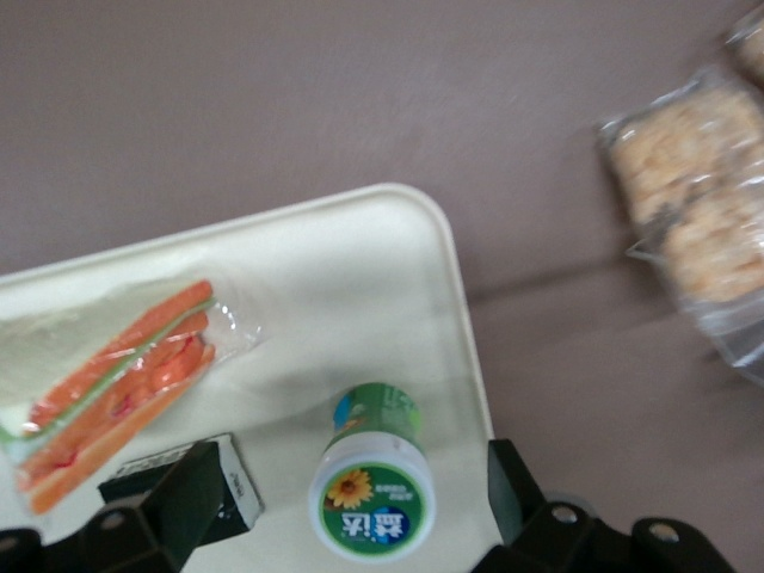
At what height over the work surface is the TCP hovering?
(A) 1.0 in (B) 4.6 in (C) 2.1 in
(B) 4.6 in

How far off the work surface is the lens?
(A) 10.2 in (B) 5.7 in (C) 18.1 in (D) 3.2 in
(A) 10.2 in

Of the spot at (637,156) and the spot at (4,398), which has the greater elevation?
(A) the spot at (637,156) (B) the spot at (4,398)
(B) the spot at (4,398)

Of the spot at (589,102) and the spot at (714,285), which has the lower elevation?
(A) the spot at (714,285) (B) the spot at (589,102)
(B) the spot at (589,102)

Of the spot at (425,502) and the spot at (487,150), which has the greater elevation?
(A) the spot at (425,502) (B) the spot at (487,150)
(A) the spot at (425,502)

